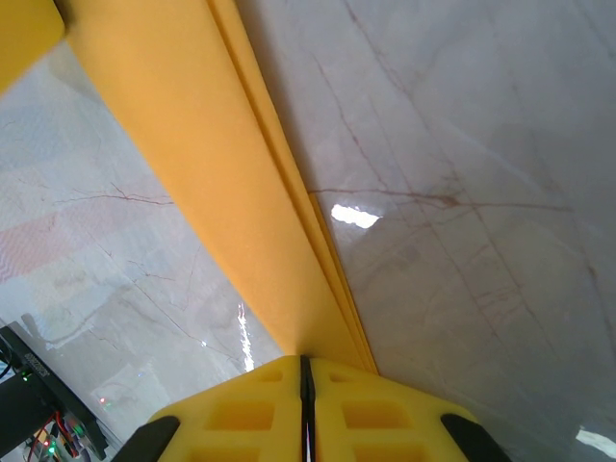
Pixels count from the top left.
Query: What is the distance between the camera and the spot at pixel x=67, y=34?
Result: About 9.1 centimeters from the camera.
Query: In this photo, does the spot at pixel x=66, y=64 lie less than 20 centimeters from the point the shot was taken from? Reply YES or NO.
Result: YES.
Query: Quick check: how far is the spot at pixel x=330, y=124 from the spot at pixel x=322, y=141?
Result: My estimate is 0.3 centimeters.
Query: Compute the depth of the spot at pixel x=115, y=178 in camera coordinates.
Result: Looks like 11.3 centimeters.
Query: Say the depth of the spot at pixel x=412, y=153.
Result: I'd estimate 5.4 centimeters.
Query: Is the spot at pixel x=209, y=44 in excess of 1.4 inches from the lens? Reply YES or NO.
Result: YES.
